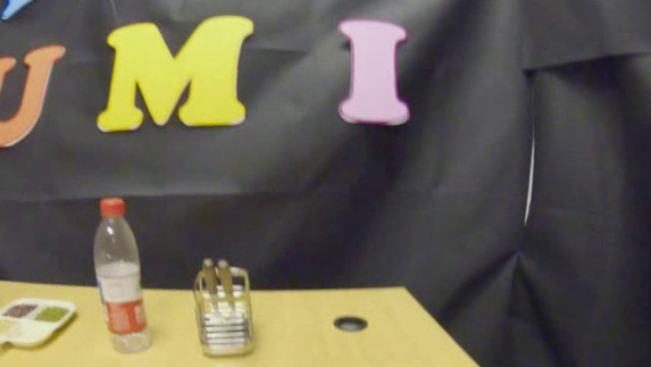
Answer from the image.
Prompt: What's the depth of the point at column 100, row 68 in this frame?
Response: 737 millimeters from the camera.

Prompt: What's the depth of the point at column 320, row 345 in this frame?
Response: 469 millimeters from the camera.

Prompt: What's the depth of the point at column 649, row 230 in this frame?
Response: 474 millimeters from the camera.

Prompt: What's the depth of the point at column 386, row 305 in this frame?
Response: 627 millimeters from the camera.

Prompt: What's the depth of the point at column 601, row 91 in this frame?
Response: 603 millimeters from the camera.

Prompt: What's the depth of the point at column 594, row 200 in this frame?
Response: 616 millimeters from the camera.

